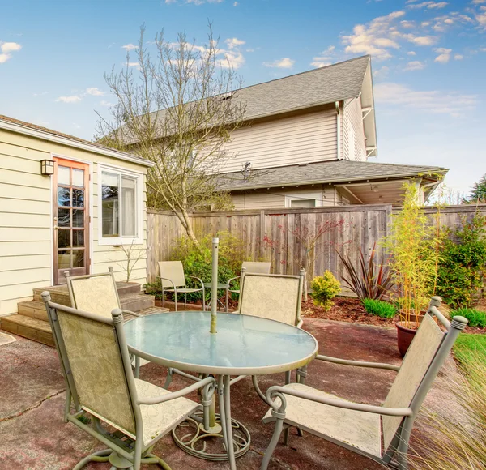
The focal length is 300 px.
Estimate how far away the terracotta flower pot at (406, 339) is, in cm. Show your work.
Edges: (399, 321), (403, 357)
Physical size ≈ 40.1 cm
Size in pixels = √((403 − 399)² + (357 − 321)²) = 36 px
Depth = focal length × physical size / size in pixels = 300 × 40.1 / 36 = 334.2 cm
